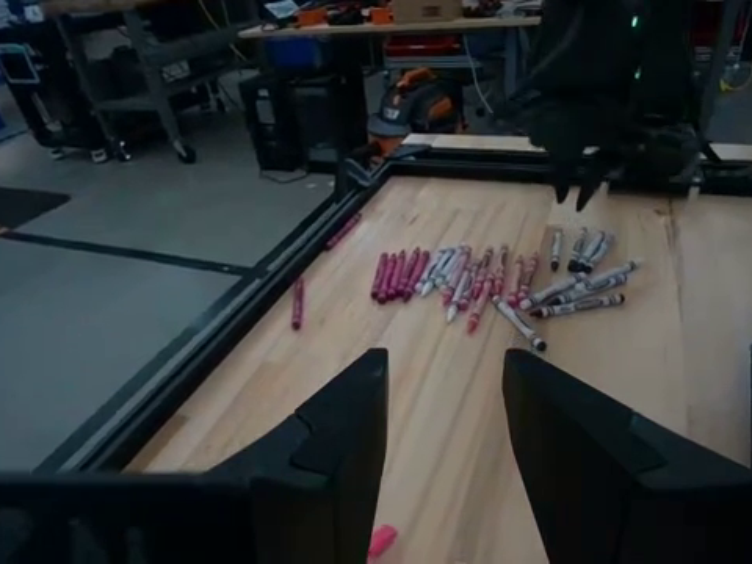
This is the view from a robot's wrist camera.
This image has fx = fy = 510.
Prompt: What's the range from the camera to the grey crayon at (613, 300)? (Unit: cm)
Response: 47.6

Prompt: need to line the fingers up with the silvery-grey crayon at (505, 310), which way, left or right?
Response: right

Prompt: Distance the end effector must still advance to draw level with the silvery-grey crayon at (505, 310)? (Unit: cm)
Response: 34.8

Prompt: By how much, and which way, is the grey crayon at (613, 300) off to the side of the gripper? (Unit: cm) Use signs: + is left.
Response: -18.1

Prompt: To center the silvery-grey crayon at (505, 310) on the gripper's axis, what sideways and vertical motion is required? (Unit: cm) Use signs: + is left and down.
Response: -8.0, 13.0

